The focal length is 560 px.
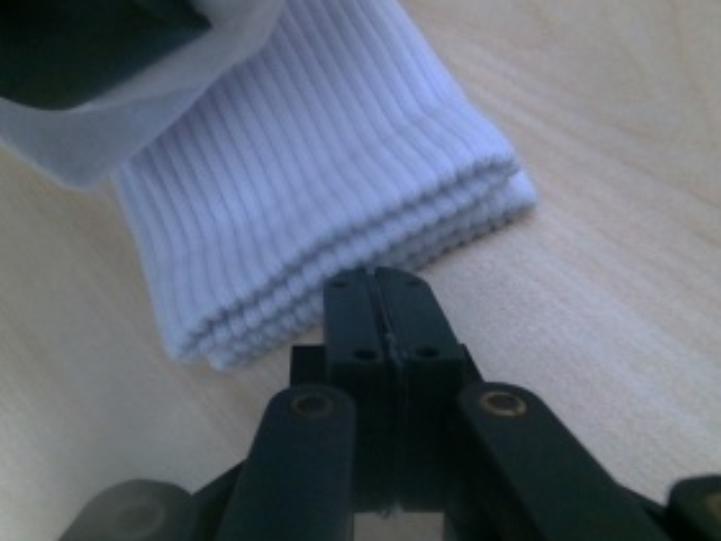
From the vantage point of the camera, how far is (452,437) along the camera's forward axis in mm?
66

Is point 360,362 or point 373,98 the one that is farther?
point 373,98

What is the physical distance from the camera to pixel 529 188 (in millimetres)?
112

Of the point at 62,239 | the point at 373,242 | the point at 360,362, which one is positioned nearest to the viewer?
the point at 360,362

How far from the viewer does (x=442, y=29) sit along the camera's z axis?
127 mm

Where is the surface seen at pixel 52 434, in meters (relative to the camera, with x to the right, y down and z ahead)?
(-0.068, 0.036, 0.118)

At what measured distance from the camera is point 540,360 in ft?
0.356

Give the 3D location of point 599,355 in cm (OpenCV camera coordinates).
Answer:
(4.4, 1.6, 10.7)

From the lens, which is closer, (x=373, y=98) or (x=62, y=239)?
(x=373, y=98)

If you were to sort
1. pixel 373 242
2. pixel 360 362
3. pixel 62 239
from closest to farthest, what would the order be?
pixel 360 362, pixel 373 242, pixel 62 239

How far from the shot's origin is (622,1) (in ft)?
0.400

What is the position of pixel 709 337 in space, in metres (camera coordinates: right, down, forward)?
(0.063, 0.012, 0.105)

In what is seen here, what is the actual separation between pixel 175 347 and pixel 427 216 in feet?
0.171

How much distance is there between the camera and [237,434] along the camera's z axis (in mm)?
113

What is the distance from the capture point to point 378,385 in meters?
0.068

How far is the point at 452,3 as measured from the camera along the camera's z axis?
128 millimetres

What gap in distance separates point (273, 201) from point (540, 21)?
7.1cm

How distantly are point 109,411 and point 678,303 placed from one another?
11.7 cm

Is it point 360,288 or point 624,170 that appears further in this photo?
point 624,170

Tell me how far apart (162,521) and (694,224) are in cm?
10.6

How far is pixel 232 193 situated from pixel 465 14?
0.220 ft

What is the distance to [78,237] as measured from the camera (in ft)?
0.420

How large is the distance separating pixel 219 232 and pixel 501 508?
0.072m
